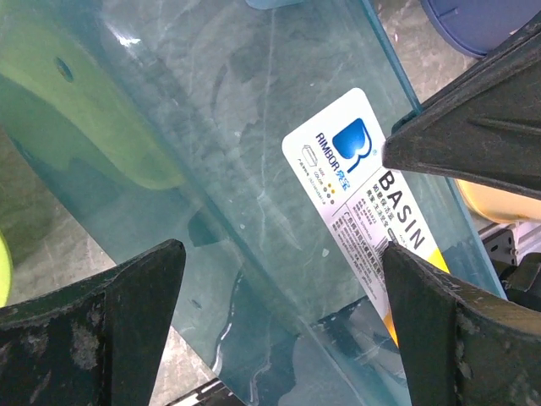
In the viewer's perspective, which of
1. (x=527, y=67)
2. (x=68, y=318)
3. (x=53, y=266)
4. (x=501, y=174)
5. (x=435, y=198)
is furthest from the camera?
(x=53, y=266)

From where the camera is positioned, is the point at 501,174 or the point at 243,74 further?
the point at 243,74

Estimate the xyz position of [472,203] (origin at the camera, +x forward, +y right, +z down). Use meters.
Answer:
(0.471, 0.272, 0.000)

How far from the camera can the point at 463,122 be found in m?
0.130

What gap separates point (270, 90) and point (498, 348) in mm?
337

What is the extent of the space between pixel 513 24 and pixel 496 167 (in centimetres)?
36.8

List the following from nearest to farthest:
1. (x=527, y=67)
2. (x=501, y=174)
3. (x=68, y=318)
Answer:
1. (x=68, y=318)
2. (x=527, y=67)
3. (x=501, y=174)

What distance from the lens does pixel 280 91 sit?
370 millimetres

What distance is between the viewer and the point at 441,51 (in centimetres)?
44.5

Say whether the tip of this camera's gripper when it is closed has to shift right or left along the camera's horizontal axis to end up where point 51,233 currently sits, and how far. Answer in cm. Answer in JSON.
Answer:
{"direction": "left", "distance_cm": 18.3}

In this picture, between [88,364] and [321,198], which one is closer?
[88,364]

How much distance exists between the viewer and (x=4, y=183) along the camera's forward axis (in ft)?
0.965

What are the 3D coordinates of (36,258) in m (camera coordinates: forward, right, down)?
(0.306, -0.188, 0.045)

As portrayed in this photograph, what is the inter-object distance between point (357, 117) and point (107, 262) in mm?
267

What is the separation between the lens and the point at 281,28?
14.38 inches

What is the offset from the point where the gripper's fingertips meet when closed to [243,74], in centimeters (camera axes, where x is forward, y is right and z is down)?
(20.6, -3.0, -14.3)

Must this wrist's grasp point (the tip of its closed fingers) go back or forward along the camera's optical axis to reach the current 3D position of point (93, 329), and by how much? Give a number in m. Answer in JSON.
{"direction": "back", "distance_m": 0.063}

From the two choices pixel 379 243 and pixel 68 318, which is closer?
pixel 68 318

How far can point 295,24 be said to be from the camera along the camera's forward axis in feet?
1.214

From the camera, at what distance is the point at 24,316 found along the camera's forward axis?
0.076 m

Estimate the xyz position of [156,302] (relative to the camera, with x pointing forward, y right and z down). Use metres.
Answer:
(0.123, -0.037, 0.033)

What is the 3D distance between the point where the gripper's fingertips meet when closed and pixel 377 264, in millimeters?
41

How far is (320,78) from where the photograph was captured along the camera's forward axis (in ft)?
1.264

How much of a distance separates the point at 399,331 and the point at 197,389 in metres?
0.304

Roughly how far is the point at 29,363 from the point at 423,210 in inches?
5.87

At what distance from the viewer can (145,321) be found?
115 millimetres

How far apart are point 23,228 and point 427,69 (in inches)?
17.84
